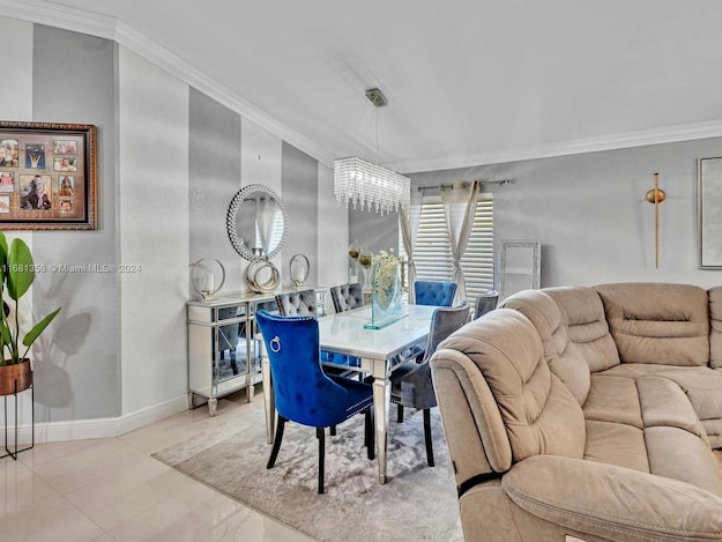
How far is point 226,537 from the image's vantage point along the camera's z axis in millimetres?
1925

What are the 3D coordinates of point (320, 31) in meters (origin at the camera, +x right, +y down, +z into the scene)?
(-0.29, -1.72, 2.86)

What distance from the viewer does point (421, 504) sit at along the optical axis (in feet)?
7.04

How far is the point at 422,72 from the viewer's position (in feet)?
10.5

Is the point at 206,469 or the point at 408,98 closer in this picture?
the point at 206,469

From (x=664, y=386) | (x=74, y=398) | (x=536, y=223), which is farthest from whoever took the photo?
(x=536, y=223)

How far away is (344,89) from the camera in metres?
3.63

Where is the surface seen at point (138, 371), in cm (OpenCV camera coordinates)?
(-177, 80, 317)

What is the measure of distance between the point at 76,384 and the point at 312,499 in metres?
2.04

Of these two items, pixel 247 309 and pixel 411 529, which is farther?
pixel 247 309

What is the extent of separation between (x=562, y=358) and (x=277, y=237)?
126 inches

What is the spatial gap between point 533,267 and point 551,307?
208 cm

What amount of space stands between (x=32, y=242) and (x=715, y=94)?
17.8ft

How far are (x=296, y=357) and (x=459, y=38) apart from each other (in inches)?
95.5

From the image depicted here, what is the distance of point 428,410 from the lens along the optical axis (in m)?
2.58

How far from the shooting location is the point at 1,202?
2.82 m

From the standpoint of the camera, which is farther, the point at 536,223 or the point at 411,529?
the point at 536,223

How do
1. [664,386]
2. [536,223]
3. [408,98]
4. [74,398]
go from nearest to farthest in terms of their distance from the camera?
[664,386] < [74,398] < [408,98] < [536,223]

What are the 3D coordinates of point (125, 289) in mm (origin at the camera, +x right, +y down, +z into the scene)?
(-1814, 142, 3077)

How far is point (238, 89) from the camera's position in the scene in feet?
12.5

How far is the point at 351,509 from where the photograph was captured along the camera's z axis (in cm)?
211

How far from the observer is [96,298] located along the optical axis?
9.82 ft

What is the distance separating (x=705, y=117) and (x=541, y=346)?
128 inches
